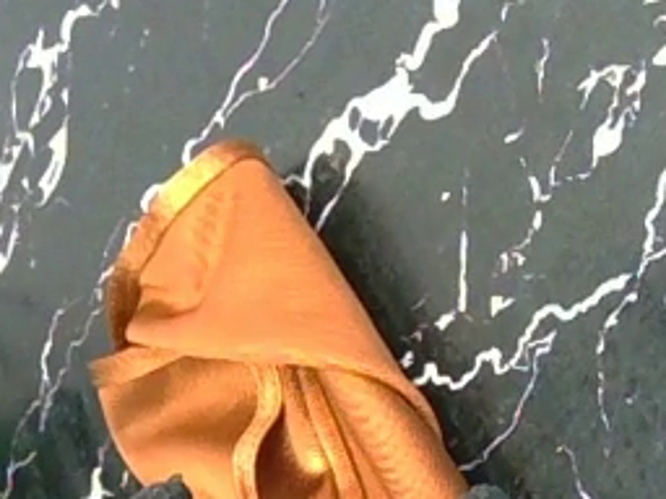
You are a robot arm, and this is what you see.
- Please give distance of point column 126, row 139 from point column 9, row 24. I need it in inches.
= 3.7
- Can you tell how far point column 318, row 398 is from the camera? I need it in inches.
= 10.5
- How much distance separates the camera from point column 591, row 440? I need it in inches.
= 8.8
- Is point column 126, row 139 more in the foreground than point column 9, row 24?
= yes
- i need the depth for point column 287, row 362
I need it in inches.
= 10.2
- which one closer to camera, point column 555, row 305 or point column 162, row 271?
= point column 555, row 305
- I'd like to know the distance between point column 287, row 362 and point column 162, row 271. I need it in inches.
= 1.8
